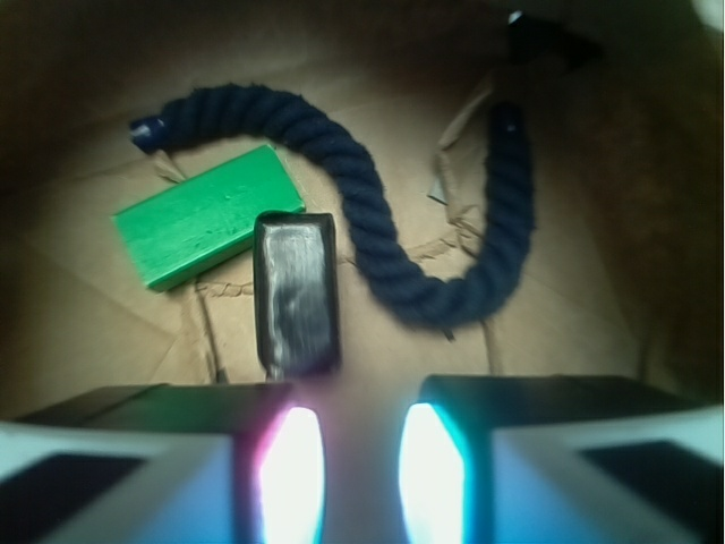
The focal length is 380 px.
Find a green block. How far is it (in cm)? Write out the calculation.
Location: (197, 223)
Edges: (132, 256), (289, 178)
Size in the image = sqrt((289 - 132)^2 + (256 - 178)^2) = 175 px
True size ≈ 6.2 cm
Depth = focal length * true size / size in the image = 380 * 6.2 / 175 = 13.5 cm
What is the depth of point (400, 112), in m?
0.154
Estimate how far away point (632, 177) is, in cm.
13.6
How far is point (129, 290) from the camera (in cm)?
14.1
